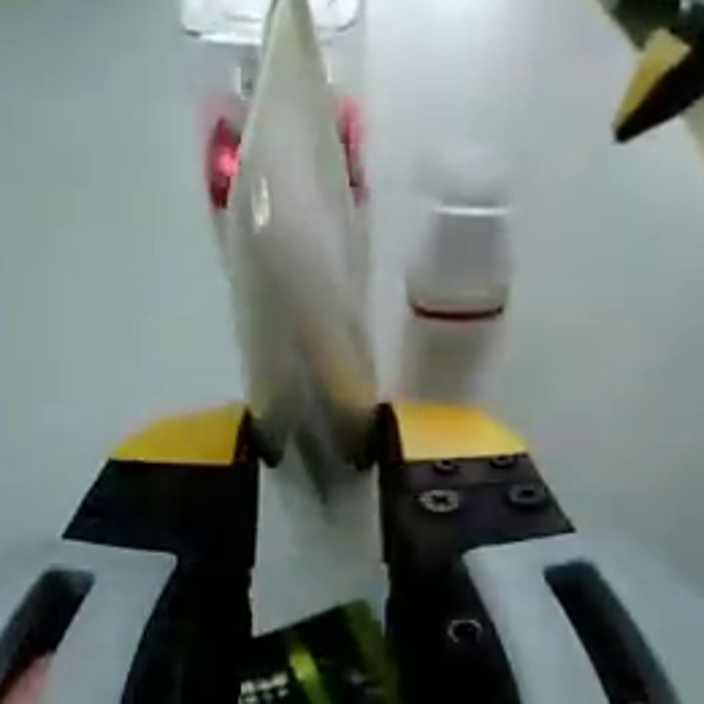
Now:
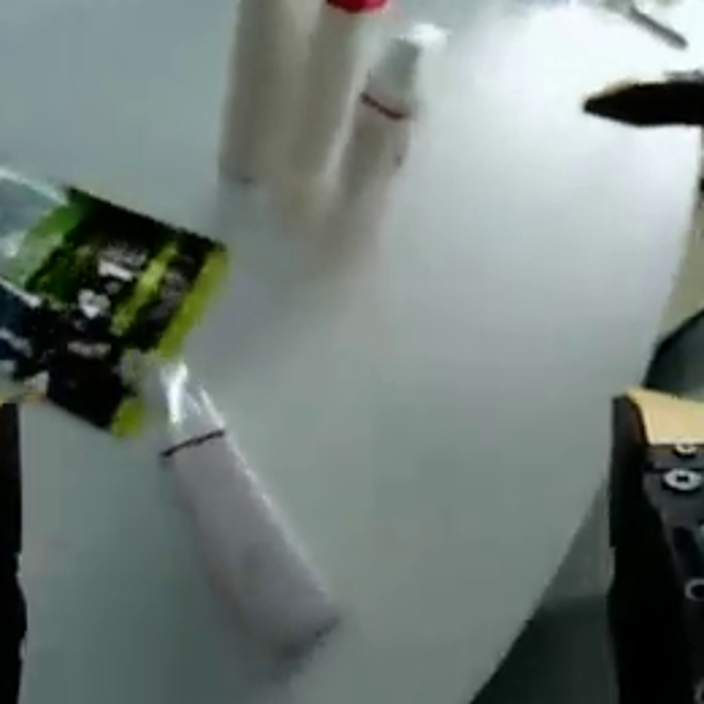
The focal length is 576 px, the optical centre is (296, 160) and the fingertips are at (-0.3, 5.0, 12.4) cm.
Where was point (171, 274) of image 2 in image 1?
[327, 661]
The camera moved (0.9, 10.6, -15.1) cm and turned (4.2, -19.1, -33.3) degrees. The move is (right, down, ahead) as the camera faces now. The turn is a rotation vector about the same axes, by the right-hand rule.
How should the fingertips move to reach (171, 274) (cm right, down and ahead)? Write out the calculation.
Same point in image 1: (327, 661)
Lens distortion: too large to triangulate
Depth ≈ 27.4 cm
Right of the camera ≈ -6.1 cm
Down from the camera ≈ 5.6 cm
Offset = (right, down, depth) − fingertips = (-6.1, 5.6, 27.4) − (-0.3, 5.0, 12.4) = (-5.8, 0.6, 15.0) cm
Between the fingers? no
